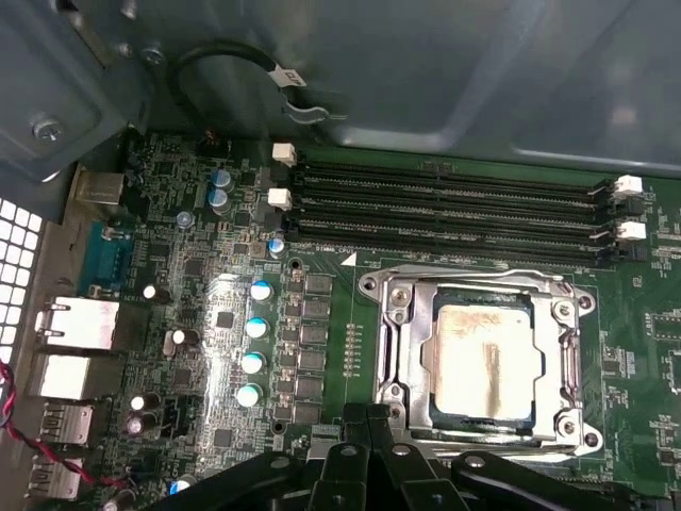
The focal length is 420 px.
Question: Along the viewing direction, how far away is the cpu cover at [399, 331]? Roughly is fine. Say it as you would aloud.
Answer: seventeen centimetres

Question: hey which is further back, pixel [40, 210] or pixel [409, 346]
Answer: pixel [409, 346]

Question: Work out how far pixel [512, 73] is from the camera's viewpoint. Roughly is fine. Say it as you would aloud.
Answer: fourteen centimetres

